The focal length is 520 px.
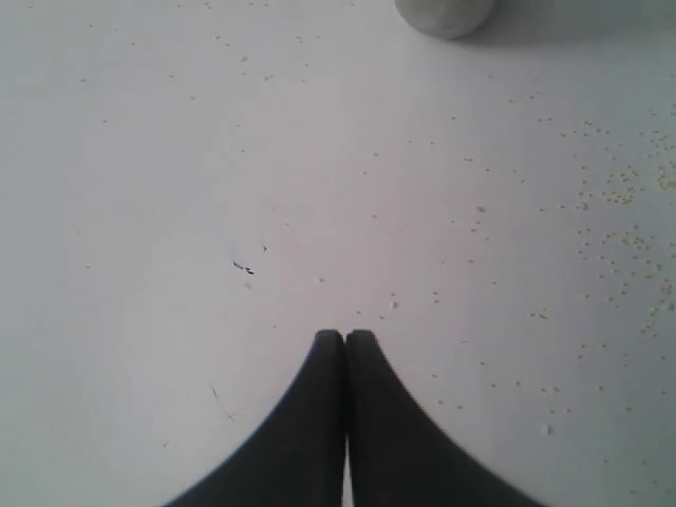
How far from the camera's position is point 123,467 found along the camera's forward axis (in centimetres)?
27.5

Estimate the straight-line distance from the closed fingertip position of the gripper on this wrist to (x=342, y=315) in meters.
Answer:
0.175

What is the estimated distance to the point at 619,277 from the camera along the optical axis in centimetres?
29.2

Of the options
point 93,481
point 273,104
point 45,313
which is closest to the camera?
point 93,481

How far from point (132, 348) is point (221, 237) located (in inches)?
3.12

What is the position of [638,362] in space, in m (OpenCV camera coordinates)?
(0.159, 0.070, 0.277)

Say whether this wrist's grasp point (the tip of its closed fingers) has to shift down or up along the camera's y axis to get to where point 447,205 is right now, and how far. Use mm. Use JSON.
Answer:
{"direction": "up", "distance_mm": 47}

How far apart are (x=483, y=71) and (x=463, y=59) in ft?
0.051

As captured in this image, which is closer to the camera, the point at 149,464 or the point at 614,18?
the point at 149,464

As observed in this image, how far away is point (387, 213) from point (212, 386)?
13.9 centimetres

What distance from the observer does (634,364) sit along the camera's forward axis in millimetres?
276

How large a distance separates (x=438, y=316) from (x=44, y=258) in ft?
0.774

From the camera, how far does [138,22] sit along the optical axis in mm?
370

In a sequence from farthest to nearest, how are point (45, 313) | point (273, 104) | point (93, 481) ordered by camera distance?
1. point (273, 104)
2. point (45, 313)
3. point (93, 481)

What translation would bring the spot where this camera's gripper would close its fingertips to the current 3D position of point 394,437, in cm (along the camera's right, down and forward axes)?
(0.7, -0.2, -4.5)

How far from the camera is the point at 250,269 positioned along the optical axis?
30.6 cm

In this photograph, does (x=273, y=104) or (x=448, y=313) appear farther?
(x=273, y=104)

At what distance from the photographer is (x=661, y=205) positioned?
303mm

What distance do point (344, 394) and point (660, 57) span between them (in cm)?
34.7

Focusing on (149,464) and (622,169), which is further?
(622,169)

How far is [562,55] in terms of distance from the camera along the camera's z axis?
1.116 feet

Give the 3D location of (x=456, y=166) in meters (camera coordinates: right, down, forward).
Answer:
(0.074, -0.039, 0.320)

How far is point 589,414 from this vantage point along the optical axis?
270 millimetres

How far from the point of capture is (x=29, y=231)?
1.057 feet

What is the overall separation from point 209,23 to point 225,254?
170 mm

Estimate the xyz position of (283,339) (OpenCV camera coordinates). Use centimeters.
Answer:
(-2.9, 6.1, 29.1)

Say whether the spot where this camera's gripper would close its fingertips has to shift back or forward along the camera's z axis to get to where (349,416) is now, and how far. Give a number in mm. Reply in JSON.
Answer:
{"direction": "back", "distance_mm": 28}
